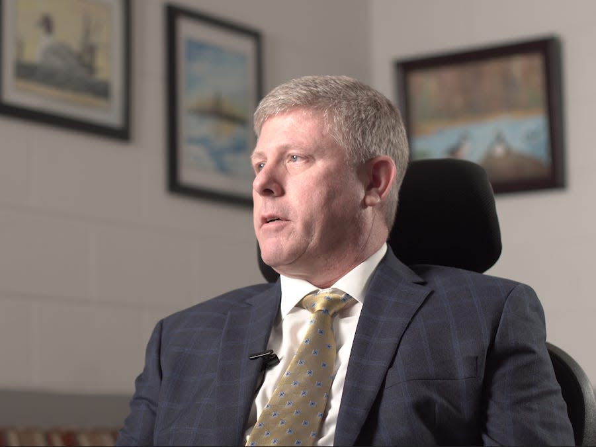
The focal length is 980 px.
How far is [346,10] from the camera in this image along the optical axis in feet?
13.2

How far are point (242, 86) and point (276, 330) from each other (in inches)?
71.5

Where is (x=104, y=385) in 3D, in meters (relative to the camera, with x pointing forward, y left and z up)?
(3.01, 0.60, -0.50)

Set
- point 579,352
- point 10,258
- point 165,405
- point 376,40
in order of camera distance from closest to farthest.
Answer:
point 165,405 → point 10,258 → point 579,352 → point 376,40

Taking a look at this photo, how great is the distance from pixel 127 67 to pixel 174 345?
59.0 inches

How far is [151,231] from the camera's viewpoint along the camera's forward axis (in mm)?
3195

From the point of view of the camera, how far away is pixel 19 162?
288cm

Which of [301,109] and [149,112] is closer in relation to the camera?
[301,109]

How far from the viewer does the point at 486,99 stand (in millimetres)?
3742

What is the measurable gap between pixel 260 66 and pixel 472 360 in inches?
85.3

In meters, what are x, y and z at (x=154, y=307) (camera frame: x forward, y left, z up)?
(3.18, 0.47, -0.27)

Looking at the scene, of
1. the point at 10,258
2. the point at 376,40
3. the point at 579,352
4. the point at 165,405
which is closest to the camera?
the point at 165,405

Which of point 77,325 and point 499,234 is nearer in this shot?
point 499,234

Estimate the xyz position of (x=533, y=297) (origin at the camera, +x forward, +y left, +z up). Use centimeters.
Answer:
(178, -43, -13)

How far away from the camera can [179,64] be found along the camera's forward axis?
11.1 feet

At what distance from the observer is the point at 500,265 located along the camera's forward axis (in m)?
3.61

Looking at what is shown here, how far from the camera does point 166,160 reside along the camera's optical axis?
3.27 meters

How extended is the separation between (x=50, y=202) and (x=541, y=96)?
71.8 inches

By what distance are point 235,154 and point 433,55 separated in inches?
37.0

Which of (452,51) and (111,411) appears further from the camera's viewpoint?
(452,51)

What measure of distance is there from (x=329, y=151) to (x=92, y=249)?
1.34 meters

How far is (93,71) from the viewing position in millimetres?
3100

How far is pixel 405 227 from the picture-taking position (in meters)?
2.02
